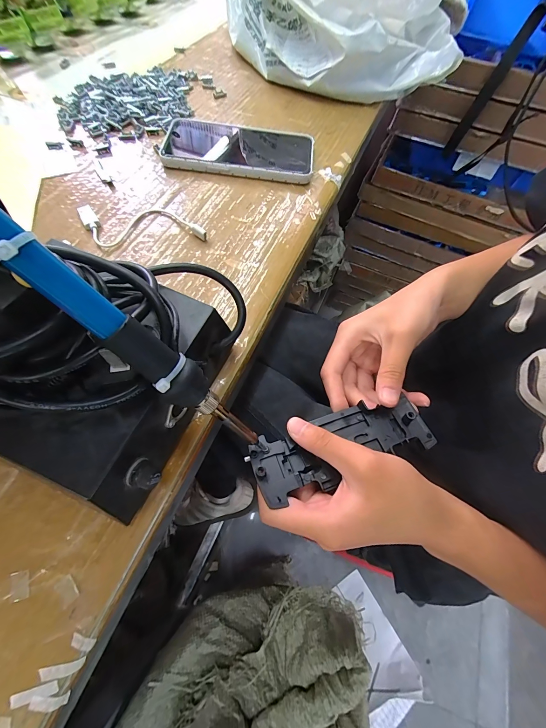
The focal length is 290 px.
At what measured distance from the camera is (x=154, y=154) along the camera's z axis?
1.062 ft

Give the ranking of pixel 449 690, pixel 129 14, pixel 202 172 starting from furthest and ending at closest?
pixel 449 690, pixel 129 14, pixel 202 172

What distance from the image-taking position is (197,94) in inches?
15.41

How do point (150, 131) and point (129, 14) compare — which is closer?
point (150, 131)

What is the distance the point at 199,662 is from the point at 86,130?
65.3 centimetres

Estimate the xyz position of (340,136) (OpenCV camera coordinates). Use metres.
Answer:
(0.086, -0.290, 0.374)

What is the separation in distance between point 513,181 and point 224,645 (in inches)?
45.24

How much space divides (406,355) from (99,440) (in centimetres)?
19.9

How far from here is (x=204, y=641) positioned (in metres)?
0.371

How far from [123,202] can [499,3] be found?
0.877 m

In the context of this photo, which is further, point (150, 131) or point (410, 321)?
point (150, 131)

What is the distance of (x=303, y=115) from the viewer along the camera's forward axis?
1.260 feet

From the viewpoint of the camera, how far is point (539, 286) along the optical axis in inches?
8.67

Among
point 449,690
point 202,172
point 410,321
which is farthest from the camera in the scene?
point 449,690

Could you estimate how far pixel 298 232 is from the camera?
293 mm

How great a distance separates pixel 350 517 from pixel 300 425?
0.199ft

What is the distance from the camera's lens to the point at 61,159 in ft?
1.052

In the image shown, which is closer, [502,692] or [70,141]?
[70,141]

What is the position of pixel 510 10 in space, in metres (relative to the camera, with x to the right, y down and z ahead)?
(0.486, -0.722, 0.600)

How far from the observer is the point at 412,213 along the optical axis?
33.37 inches

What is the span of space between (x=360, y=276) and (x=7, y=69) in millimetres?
949

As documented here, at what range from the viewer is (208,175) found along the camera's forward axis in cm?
31.4

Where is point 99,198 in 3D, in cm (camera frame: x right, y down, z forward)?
(-17.3, -16.4, 29.2)
